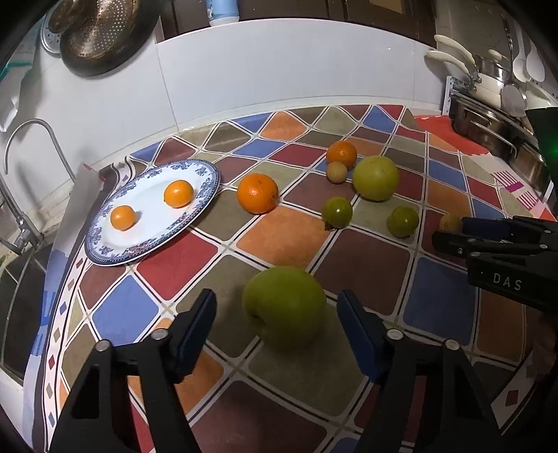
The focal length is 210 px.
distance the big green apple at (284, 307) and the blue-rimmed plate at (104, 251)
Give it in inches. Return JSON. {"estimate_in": 9.0}
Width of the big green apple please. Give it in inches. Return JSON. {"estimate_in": 1.8}
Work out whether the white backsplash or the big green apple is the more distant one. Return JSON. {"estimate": "white backsplash"}
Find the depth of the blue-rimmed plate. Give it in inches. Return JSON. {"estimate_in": 7.7}
